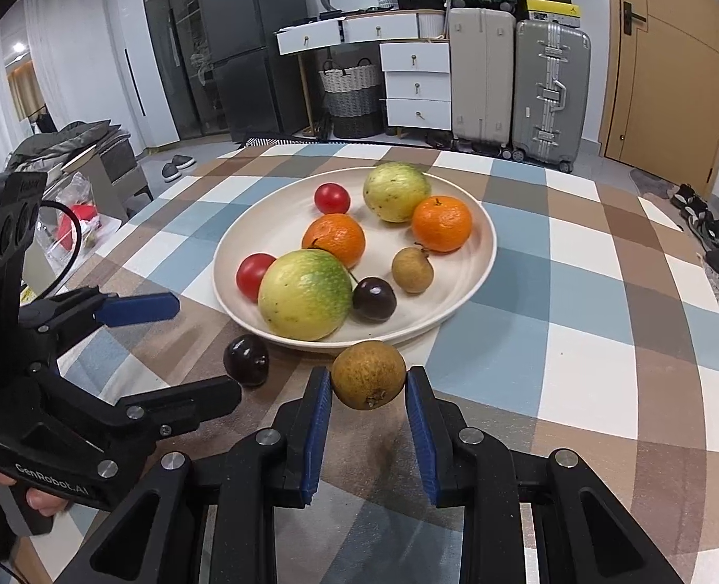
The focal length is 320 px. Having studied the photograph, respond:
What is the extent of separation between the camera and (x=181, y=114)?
214.3 centimetres

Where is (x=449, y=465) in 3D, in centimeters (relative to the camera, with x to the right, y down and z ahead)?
(2.3, 4.4, 7.0)

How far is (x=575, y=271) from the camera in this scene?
7.75 inches

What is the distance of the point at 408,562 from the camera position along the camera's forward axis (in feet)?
0.313

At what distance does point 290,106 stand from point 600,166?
1.895m

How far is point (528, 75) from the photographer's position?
3.328 ft

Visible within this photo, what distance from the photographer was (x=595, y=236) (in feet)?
0.727

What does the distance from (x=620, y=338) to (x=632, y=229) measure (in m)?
0.155

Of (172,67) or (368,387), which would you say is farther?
(172,67)

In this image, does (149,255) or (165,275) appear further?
(149,255)

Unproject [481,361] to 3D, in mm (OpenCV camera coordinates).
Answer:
(66, 37, 161)

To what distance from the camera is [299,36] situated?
1.290m

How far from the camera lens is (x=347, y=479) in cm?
12.6

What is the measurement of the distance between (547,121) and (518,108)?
144mm

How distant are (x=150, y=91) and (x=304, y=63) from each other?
1716mm

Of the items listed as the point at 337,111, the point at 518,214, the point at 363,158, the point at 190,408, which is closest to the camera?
the point at 190,408

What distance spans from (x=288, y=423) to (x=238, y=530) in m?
0.043

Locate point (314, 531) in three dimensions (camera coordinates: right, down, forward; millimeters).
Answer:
(-20, 104, 110)

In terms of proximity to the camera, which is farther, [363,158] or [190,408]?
[363,158]

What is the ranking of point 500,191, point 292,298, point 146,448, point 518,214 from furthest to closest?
point 500,191 → point 518,214 → point 292,298 → point 146,448

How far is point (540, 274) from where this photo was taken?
200 millimetres

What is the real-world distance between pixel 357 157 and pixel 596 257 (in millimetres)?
290

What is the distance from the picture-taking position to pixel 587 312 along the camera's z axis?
17.1 centimetres
